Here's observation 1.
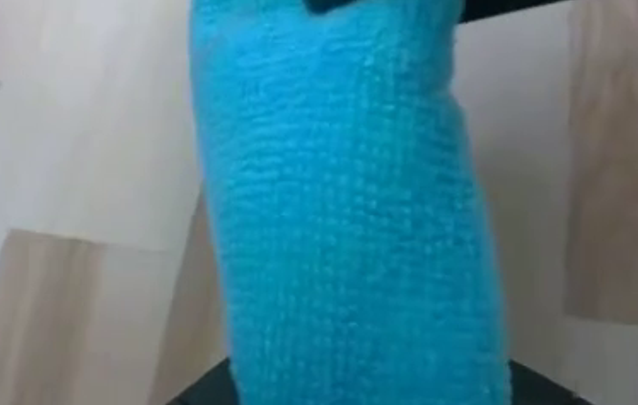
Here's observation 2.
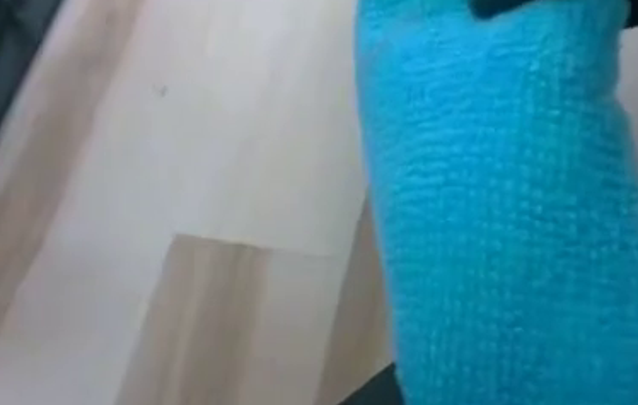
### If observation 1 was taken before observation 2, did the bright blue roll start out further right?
no

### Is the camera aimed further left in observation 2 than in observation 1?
yes

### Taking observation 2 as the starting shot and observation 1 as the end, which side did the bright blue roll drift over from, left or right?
right

